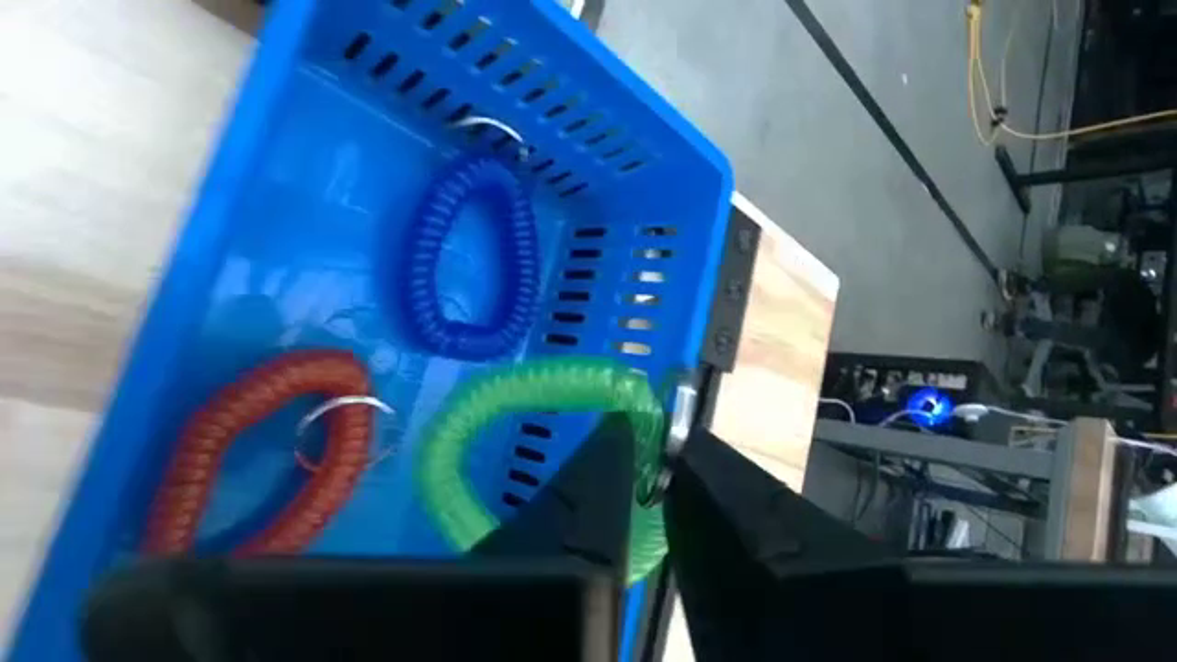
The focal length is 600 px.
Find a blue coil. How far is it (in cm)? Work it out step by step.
Pixel: (475, 175)
Opposite edges: (471, 157), (471, 359)
Apparent span = 359 - 157 = 202 px
Real span ≈ 5.5 cm
Distance from the camera = focal length * real span / apparent span = 600 * 5.5 / 202 = 16.3 cm
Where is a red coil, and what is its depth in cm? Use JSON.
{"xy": [317, 370], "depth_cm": 13.6}
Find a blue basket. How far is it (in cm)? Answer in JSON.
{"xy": [374, 70], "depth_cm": 14.2}
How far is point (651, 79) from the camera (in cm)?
145.7
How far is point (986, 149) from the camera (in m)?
3.263
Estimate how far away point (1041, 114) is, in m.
3.891
